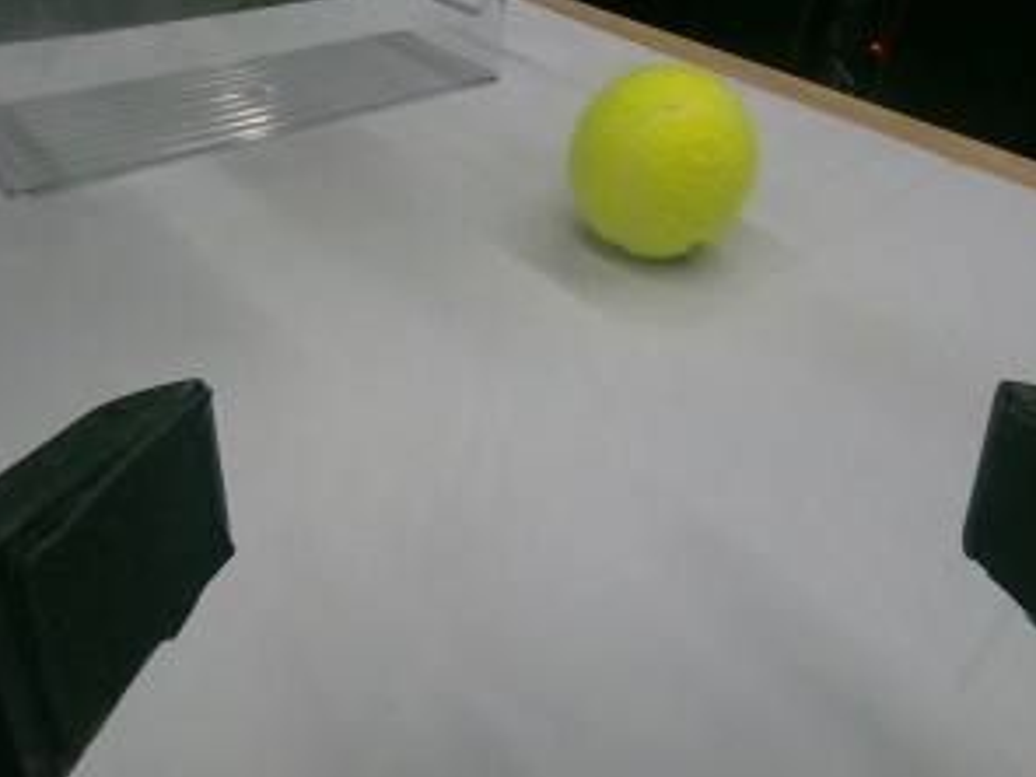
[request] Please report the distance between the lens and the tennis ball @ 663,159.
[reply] It's about 24.3cm away.
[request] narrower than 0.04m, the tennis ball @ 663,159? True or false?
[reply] false
